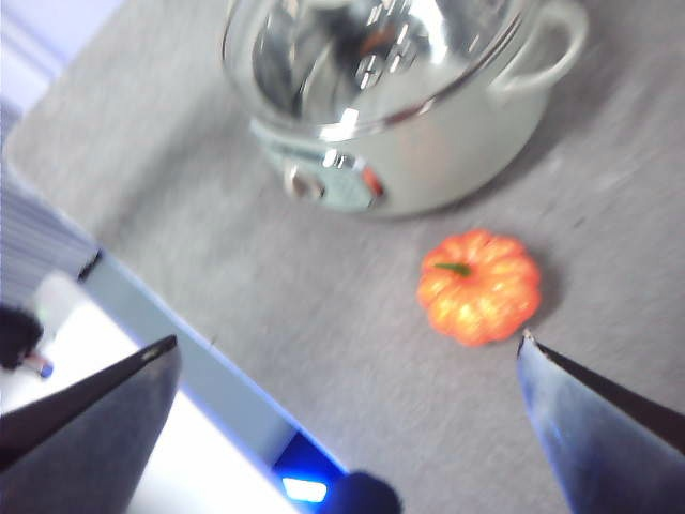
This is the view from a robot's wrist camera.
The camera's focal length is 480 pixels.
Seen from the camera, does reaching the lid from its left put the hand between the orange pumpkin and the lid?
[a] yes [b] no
b
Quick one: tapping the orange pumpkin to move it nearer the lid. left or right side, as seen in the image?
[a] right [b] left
a
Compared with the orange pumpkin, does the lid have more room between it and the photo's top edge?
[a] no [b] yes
a
